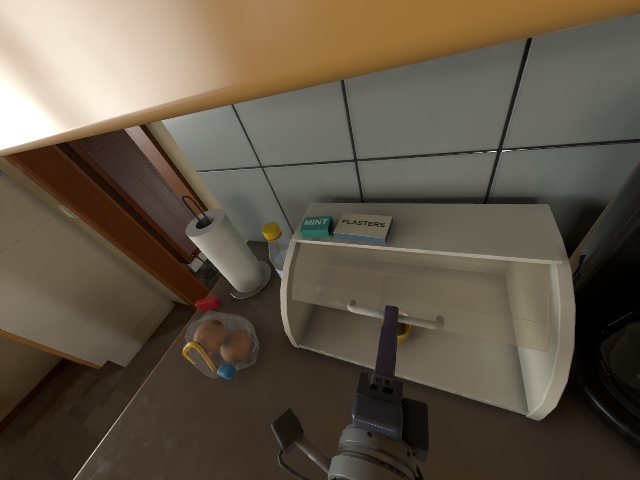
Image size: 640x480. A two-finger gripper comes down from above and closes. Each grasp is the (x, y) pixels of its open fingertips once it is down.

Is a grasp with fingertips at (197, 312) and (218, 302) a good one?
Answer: No

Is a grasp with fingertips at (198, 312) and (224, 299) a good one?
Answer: Yes

